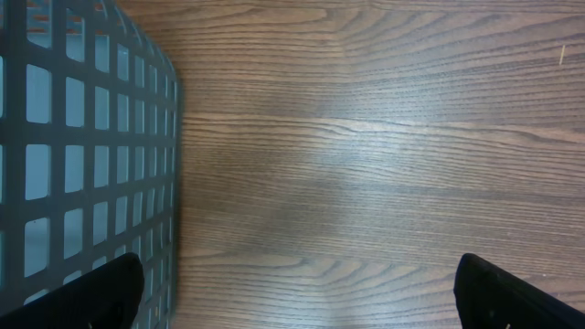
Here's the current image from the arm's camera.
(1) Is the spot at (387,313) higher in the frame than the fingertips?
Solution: no
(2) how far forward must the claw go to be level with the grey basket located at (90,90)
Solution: 121 millimeters
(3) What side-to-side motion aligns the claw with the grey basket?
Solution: 131 millimeters to the left
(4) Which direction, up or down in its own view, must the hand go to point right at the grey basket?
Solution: up
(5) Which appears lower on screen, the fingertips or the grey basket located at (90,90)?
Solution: the fingertips
